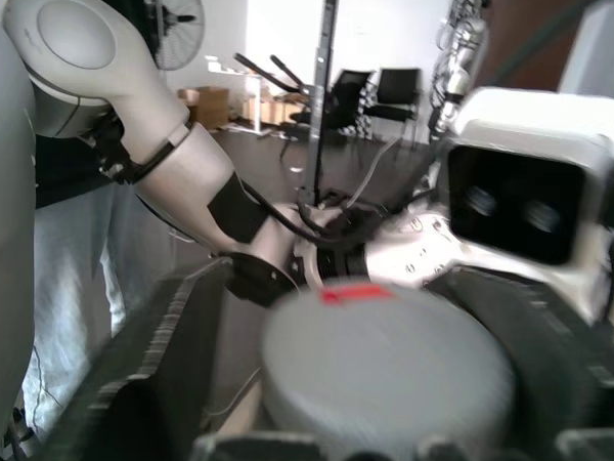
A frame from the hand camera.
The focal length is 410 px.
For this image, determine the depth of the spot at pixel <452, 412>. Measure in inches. 2.6 inches
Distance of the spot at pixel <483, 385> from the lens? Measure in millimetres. 71 millimetres
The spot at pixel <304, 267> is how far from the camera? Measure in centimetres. 26.3 centimetres
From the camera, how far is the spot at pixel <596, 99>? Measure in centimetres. 10.7 centimetres
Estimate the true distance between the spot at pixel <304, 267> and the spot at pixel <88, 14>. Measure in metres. 0.193 metres
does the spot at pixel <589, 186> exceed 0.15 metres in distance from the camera No
